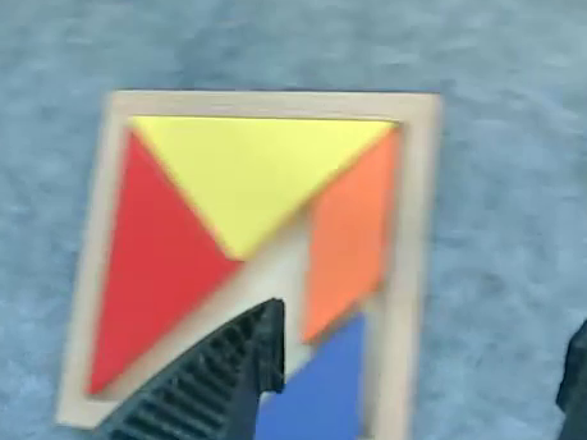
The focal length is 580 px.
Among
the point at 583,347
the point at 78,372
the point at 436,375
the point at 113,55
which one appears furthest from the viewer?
the point at 113,55

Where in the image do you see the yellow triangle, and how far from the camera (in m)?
(252, 170), 0.198 m

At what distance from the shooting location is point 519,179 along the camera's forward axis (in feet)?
0.594

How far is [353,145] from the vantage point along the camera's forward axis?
190 mm

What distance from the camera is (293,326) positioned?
0.639ft

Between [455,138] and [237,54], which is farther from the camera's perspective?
[237,54]

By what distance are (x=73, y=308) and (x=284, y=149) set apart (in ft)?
0.327

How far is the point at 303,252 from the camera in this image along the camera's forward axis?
197 mm

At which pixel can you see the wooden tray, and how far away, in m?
(274, 102), 0.201 m

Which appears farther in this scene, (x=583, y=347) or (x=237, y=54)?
(x=237, y=54)

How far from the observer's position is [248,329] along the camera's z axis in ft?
0.383

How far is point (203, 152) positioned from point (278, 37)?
0.169 feet

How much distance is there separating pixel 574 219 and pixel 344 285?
7.5 centimetres

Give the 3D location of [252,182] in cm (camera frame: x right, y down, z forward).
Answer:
(-1.4, -1.3, 19.7)

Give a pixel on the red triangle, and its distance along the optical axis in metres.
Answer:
(151, 262), 0.203 metres

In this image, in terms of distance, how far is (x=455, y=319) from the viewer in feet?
0.595

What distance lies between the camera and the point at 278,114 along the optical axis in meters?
0.200

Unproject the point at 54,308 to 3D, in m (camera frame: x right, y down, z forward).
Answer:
(-0.089, 0.033, 0.223)

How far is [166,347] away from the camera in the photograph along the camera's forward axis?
0.678 feet
